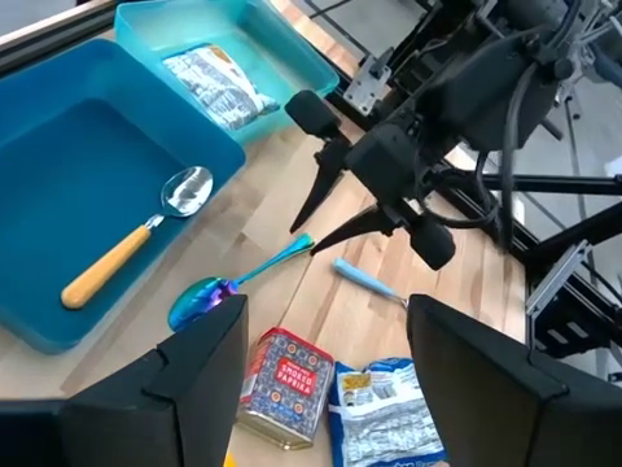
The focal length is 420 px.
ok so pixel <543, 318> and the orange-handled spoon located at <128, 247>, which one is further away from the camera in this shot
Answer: pixel <543, 318>
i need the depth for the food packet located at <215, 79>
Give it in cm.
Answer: about 49.0 centimeters
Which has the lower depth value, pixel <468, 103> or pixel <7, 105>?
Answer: pixel <468, 103>
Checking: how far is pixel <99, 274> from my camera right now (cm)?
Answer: about 34.2 centimeters
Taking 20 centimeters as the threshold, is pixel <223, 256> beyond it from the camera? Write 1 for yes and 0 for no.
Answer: 1
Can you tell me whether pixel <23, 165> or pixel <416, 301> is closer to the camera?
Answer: pixel <416, 301>
